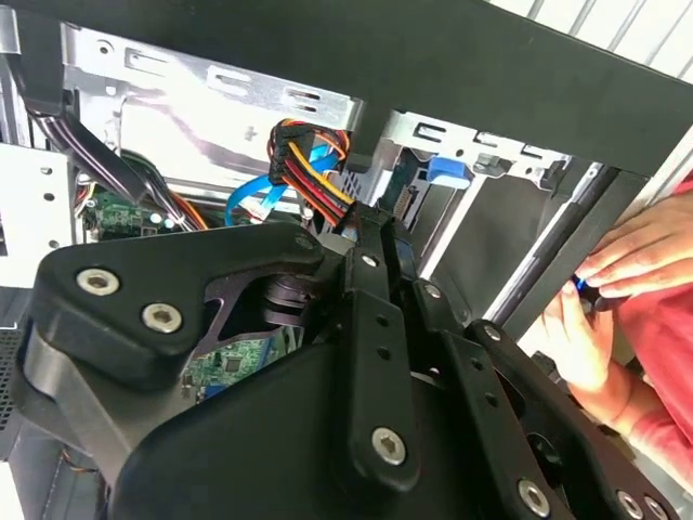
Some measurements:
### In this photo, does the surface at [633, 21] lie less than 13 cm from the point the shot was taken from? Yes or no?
No.

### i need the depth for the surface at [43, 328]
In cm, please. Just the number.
6.8

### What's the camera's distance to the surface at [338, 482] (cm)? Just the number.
6.3

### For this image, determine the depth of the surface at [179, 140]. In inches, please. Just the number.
12.0

